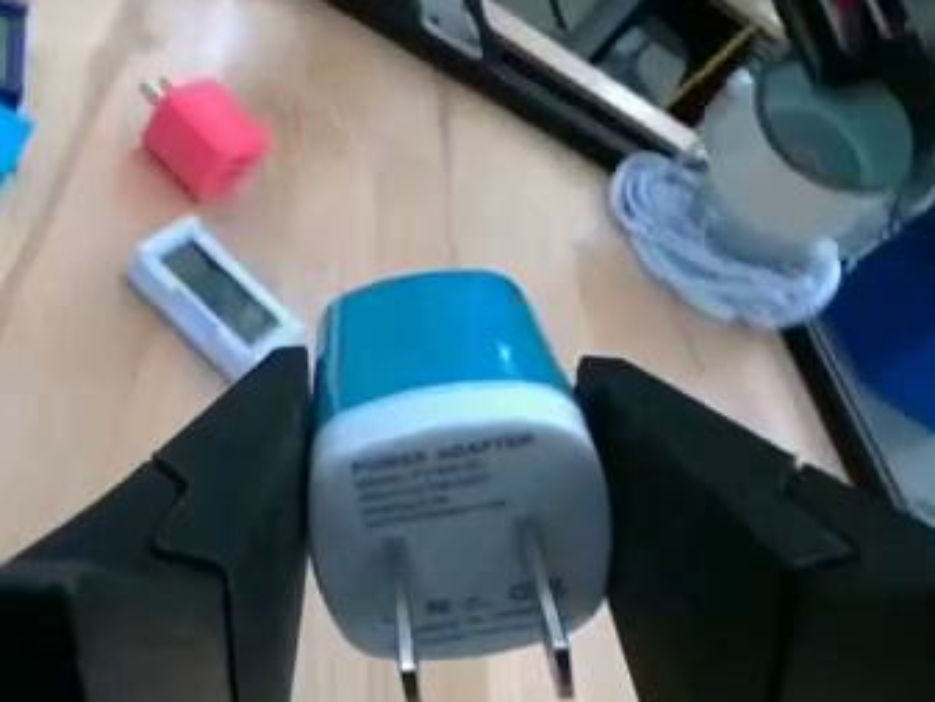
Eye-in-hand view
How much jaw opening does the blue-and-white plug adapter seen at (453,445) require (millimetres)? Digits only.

28

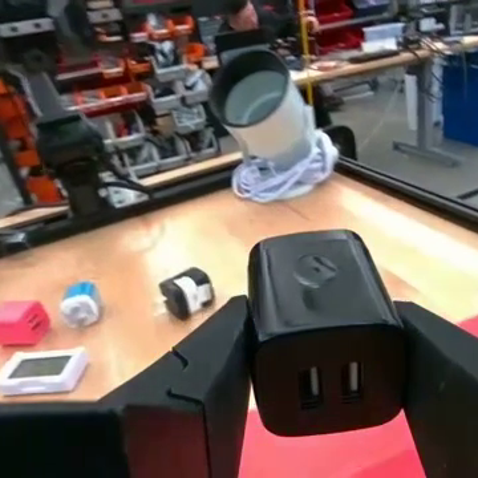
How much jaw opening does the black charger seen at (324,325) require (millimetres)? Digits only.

29

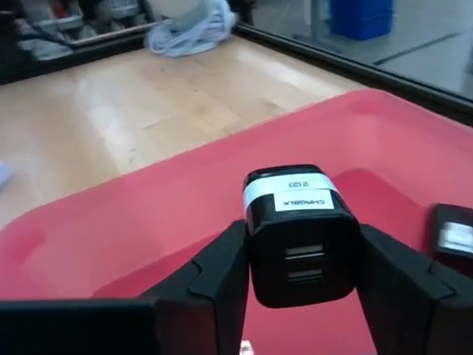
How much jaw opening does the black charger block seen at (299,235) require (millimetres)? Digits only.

31

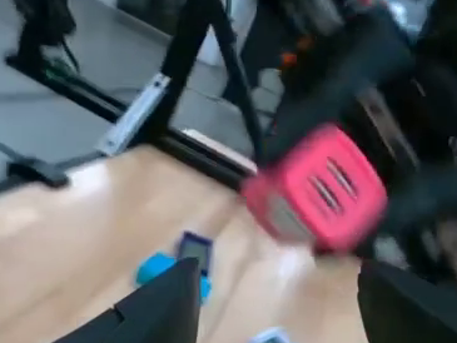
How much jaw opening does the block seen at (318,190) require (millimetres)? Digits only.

44

